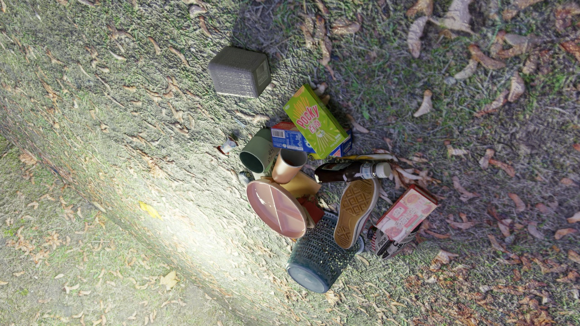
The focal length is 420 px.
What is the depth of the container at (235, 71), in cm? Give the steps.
Endpoints: (209, 71), (270, 72)
True size ≈ 14.2 cm
Apparent size = √((270 − 209)² + (72 − 71)²) = 61 px
Distance from the camera = focal length × true size ÷ apparent size = 420 × 14.2 ÷ 61 = 97.8 cm
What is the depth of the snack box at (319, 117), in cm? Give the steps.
Endpoints: (292, 96), (334, 149)
True size ≈ 15.6 cm
Apparent size = √((334 − 292)² + (149 − 96)²) = 68 px
Distance from the camera = focal length × true size ÷ apparent size = 420 × 15.6 ÷ 68 = 96.4 cm
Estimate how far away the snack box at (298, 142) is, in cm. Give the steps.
Endpoints: (271, 133), (352, 144)
True size ≈ 20.2 cm
Apparent size = √((352 − 271)² + (144 − 133)²) = 82 px
Distance from the camera = focal length × true size ÷ apparent size = 420 × 20.2 ÷ 82 = 103.5 cm
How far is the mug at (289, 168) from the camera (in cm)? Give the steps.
Endpoints: (295, 150), (282, 184)
True size ≈ 10.1 cm
Apparent size = √((295 − 282)² + (184 − 150)²) = 36 px
Distance from the camera = focal length × true size ÷ apparent size = 420 × 10.1 ÷ 36 = 117.8 cm
